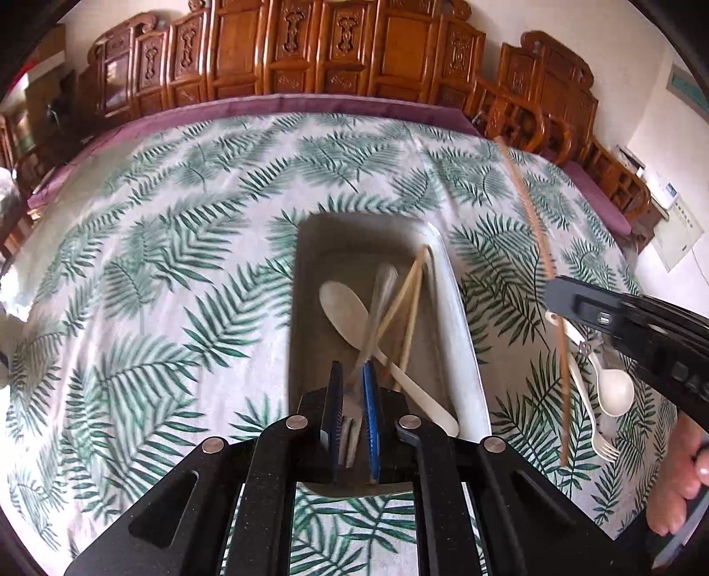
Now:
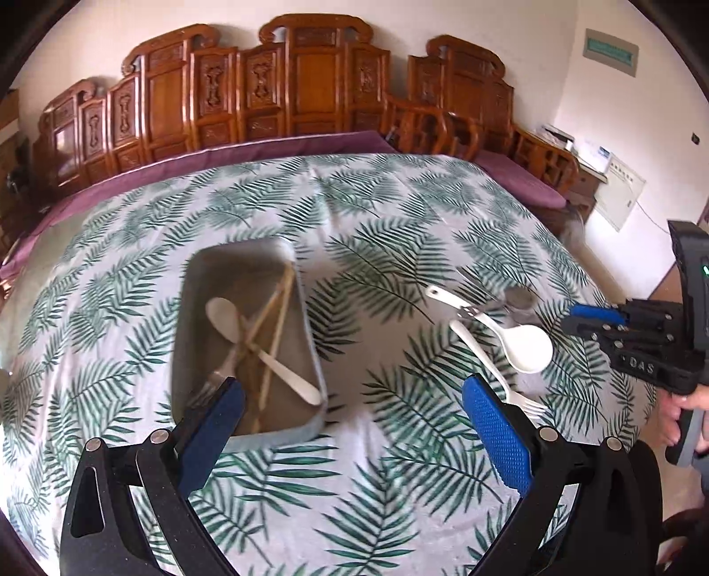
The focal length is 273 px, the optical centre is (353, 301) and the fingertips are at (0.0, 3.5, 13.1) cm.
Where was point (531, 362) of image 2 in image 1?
[616, 406]
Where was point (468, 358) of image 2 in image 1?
[572, 393]
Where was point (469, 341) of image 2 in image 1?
[576, 377]
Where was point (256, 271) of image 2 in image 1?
[374, 254]
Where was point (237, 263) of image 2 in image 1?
[354, 240]
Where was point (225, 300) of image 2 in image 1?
[345, 287]
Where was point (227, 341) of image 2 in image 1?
[345, 342]
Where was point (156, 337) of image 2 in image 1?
[232, 317]
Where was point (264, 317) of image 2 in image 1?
[392, 317]
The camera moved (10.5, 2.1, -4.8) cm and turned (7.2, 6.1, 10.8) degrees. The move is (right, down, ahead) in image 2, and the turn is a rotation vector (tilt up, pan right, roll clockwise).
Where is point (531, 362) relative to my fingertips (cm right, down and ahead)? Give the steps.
In image 1: (616, 406)
Lens distortion: too large to triangulate
Depth by eye: about 25.3 cm
Right of the camera: about 19.9 cm
Down from the camera: about 6.8 cm
From the fingertips = (right, down, depth) - fingertips = (19.9, 6.8, 25.3) - (0.0, 3.5, 13.1) = (19.9, 3.3, 12.2) cm
Between the fingers? no
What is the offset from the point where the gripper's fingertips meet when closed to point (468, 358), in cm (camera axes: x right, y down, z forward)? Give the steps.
In image 1: (572, 393)
Lens distortion: too large to triangulate
Depth by eye: about 27.2 cm
Right of the camera: about 12.3 cm
Down from the camera: about 6.1 cm
From the fingertips = (right, down, depth) - fingertips = (12.3, 6.1, 27.2) - (0.0, 3.5, 13.1) = (12.3, 2.6, 14.1) cm
Between the fingers? no
